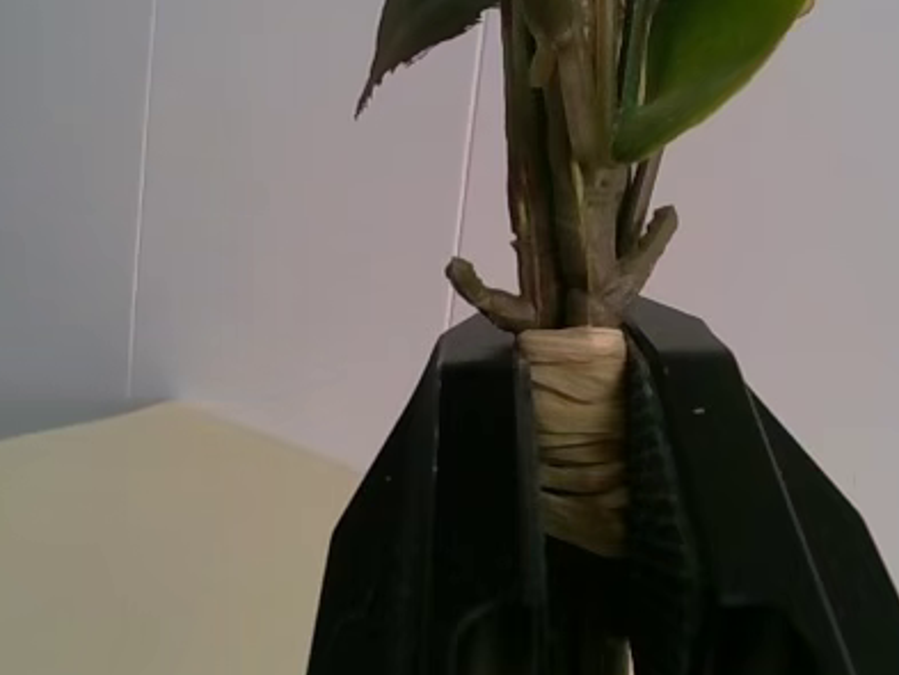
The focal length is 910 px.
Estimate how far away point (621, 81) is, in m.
0.079
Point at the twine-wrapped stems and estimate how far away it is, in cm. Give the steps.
Location: (573, 440)
Edge pixels: (571, 328), (571, 543)
Size in the image = 543 - 328 = 215 px
Actual size ≈ 1.9 cm
Distance from the camera = focal length × actual size / size in the image = 910 × 1.9 / 215 = 8.0 cm
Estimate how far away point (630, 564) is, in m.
0.077
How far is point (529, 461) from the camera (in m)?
0.066
